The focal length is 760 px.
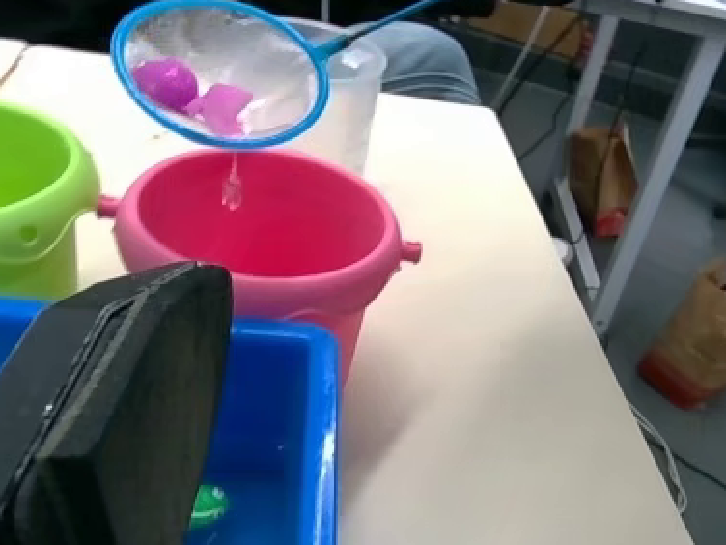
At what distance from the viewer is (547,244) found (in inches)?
15.84

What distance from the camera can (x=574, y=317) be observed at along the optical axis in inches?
14.95

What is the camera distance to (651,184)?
1.144 meters

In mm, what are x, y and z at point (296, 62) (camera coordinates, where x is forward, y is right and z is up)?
(285, -24, 76)

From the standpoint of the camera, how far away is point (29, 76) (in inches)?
22.32

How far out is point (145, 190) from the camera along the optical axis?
10.67 inches

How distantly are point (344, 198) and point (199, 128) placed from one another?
0.188 ft

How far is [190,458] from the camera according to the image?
3.25 inches

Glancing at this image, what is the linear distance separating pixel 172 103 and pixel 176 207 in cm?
3.7

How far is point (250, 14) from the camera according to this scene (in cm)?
27.9

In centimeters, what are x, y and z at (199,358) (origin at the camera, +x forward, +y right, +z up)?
(8.6, -1.8, -1.0)

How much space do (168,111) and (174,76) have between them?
12 millimetres

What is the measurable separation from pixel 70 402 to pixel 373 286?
20.2cm

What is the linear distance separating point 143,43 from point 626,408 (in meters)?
0.255

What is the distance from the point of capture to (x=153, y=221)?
0.904ft

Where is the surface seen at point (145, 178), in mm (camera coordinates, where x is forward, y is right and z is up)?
(272, -74, 32)

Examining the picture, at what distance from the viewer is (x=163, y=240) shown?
28.2 centimetres
